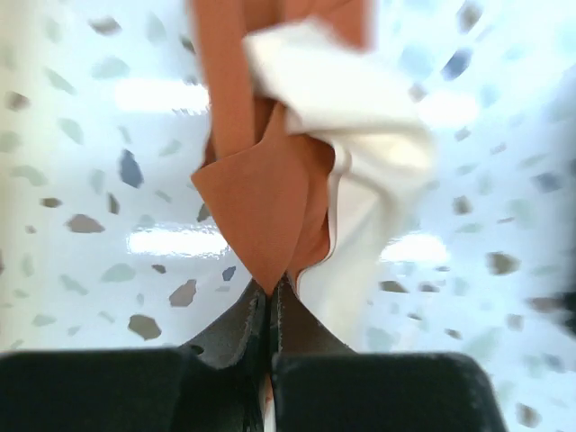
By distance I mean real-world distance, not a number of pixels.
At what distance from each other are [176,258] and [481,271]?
0.20 m

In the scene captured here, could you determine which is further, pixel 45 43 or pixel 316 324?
pixel 45 43

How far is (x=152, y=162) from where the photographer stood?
20.4cm

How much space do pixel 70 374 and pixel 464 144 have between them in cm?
22.6

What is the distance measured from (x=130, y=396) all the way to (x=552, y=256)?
0.27 metres

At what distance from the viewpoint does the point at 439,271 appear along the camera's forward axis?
0.23 metres

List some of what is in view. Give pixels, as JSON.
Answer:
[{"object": "rust-brown brief", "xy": [256, 193]}]

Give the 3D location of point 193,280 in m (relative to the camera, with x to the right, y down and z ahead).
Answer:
(-0.063, 0.038, 0.218)

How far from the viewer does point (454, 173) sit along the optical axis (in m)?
0.21

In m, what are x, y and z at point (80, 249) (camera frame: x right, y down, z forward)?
(-0.130, 0.019, 0.212)

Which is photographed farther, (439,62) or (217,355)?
(439,62)

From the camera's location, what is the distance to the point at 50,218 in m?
0.21

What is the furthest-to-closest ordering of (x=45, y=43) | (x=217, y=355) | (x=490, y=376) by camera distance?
(x=490, y=376), (x=45, y=43), (x=217, y=355)

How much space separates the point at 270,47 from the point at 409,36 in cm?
8.8

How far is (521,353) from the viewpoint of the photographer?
23.8cm

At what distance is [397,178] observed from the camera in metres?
0.20

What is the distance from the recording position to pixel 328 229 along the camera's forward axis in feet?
0.66

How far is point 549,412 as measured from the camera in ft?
0.81
